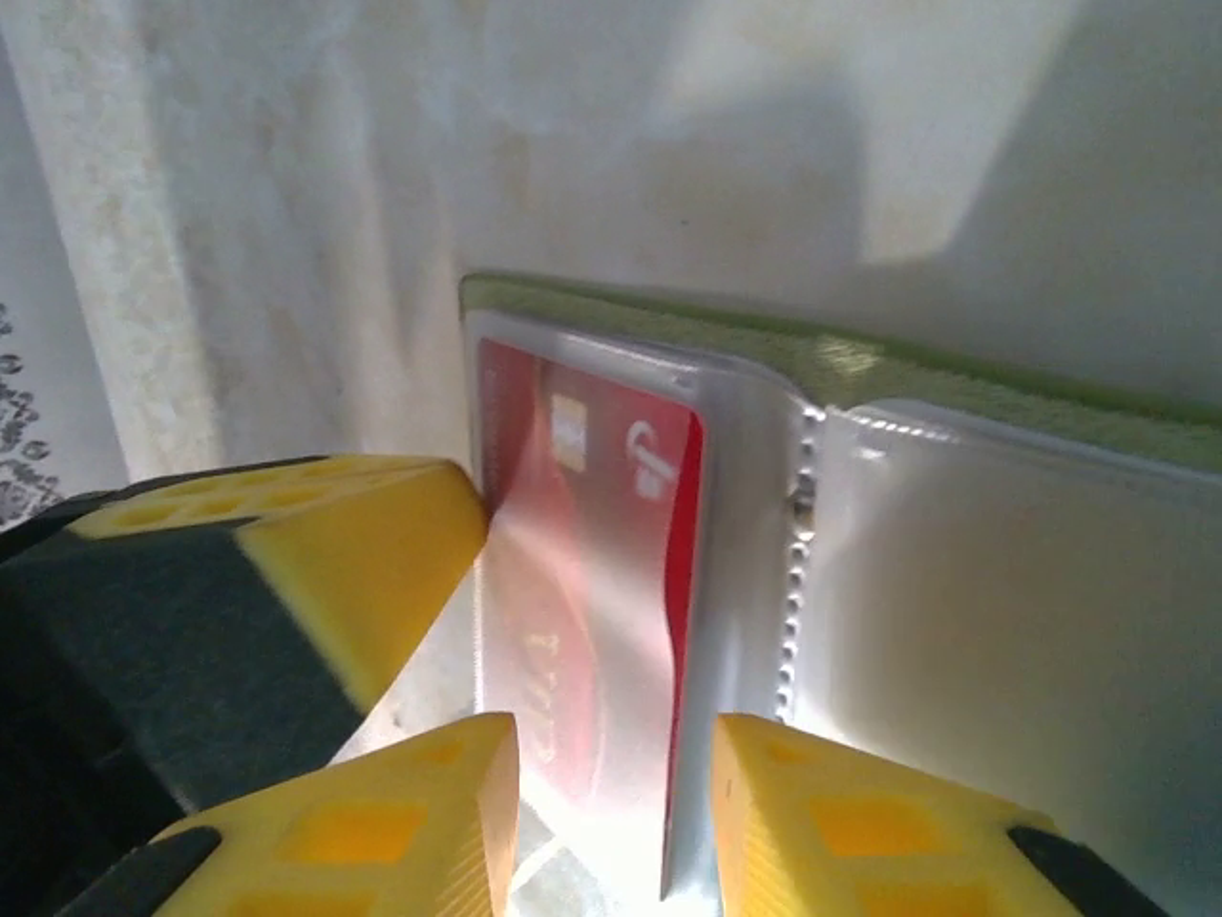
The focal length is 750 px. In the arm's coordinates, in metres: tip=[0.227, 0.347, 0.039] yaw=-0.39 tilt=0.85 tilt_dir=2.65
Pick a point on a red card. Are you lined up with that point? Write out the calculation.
Red card: at (583, 554)
Spot straight below the gripper: (755, 661)
Offset right in the picture ≈ -0.029 m
Offset up in the picture ≈ 0.008 m
Picture right, in the arm's axes = (cos(yaw), sin(yaw)) = (cos(-0.39), sin(-0.39)) = (0.925, -0.380)
Picture up, in the arm's axes = (-sin(yaw), cos(yaw)) = (0.380, 0.925)
Move = offset right · picture right + offset up · picture up = -0.029 · (0.925, -0.380) + 0.008 · (0.380, 0.925) = (-0.024, 0.018) m
Target = tip + move = (0.227, 0.347) + (-0.024, 0.018) = (0.203, 0.365) m
Length of the move = √((-0.024)² + 0.018²) = 0.030 m
Lined up (within 0.02 m)? 0.030 ≥ 0.02, so no
